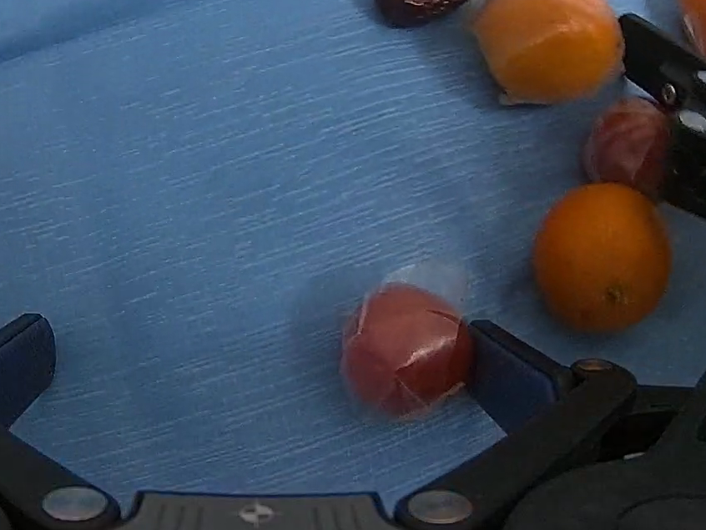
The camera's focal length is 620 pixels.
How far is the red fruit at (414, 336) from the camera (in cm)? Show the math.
Actual size ≈ 2.8 cm
Endpoints: (378, 409), (435, 295)
Size in pixels = √((435 - 378)² + (409 - 295)²) = 127 px
Depth = focal length × actual size / size in pixels = 620 × 2.8 / 127 = 13.7 cm
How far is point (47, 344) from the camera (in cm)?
13.6
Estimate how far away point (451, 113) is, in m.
0.161
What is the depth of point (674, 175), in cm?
11.7
